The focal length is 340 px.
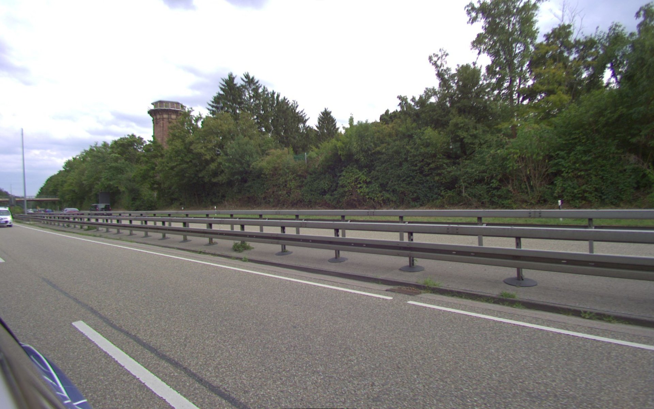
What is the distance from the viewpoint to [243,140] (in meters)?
43.4

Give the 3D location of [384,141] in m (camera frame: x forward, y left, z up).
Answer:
(28.58, -5.27, 5.06)

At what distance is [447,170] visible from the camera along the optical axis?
76.8 ft

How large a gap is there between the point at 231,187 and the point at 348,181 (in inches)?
831

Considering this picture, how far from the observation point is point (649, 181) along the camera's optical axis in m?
17.6

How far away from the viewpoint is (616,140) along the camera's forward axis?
57.4ft

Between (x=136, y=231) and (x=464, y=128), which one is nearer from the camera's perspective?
(x=136, y=231)

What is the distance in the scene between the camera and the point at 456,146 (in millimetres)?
27704

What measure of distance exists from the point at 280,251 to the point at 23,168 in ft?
210

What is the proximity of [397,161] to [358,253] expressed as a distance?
18.6 metres

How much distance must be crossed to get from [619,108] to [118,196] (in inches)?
3303

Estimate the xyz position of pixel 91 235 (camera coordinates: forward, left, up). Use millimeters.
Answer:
(19573, 13289, -1800)

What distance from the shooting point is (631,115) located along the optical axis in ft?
56.2

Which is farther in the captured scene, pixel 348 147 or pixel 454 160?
pixel 348 147

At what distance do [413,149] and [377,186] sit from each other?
12.8ft

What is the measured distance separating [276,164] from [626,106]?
1094 inches

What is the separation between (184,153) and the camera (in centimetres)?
4529

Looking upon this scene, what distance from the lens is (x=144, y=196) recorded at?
220 ft

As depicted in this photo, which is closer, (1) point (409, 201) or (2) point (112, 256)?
(2) point (112, 256)

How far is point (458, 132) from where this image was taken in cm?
2344

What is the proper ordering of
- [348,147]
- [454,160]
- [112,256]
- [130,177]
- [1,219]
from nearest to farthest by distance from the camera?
[112,256]
[454,160]
[348,147]
[1,219]
[130,177]

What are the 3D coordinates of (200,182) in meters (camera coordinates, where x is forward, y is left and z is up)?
(44.78, 16.01, 2.71)

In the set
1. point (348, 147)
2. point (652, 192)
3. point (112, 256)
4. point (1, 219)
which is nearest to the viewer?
point (112, 256)
